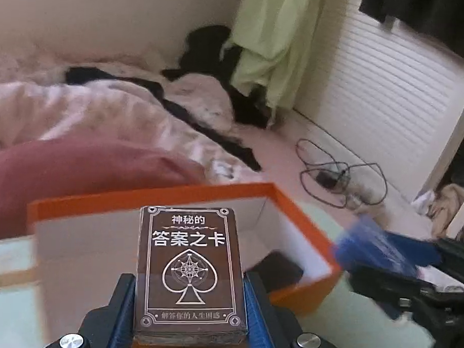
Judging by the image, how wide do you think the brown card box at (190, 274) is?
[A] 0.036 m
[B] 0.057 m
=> A
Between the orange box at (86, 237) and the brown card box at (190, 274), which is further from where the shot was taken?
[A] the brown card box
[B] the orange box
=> B
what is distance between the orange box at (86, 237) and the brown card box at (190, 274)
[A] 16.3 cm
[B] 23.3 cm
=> A
